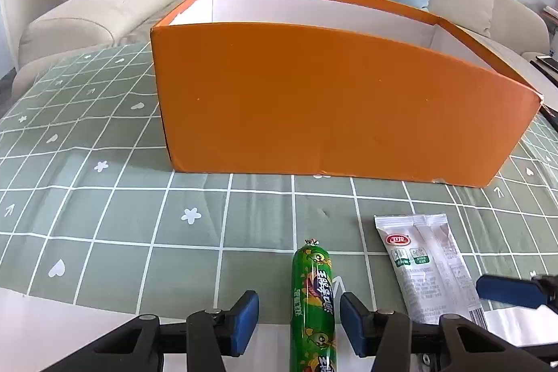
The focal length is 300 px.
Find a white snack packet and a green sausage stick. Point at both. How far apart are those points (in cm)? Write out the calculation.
White snack packet: at (427, 266), depth ≈ 18.6 cm
Green sausage stick: at (313, 314), depth ≈ 13.7 cm
Gap across the image ≈ 8.0 cm
Depth gap = 18.6 - 13.7 = 4.9 cm
Straight-line distance = √(gap across the image² + depth gap²) = √(8.0² + 4.9²) = 9.4 cm
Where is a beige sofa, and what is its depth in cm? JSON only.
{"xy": [88, 16], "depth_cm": 40.7}
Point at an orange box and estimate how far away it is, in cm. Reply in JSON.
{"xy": [338, 109], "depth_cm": 18.3}
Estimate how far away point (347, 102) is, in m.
0.179
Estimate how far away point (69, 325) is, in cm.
13.8
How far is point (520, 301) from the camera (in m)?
0.141
